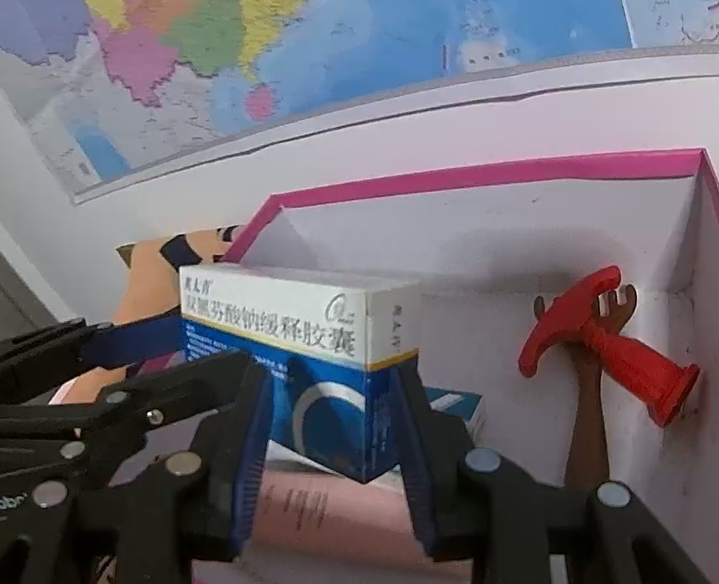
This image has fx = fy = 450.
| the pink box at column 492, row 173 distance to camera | 23.6 centimetres |
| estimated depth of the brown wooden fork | 21.3 centimetres |
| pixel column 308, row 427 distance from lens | 13.4 centimetres |
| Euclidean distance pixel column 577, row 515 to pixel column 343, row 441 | 7.3 centimetres |
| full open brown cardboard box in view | nope |
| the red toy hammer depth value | 21.7 centimetres |
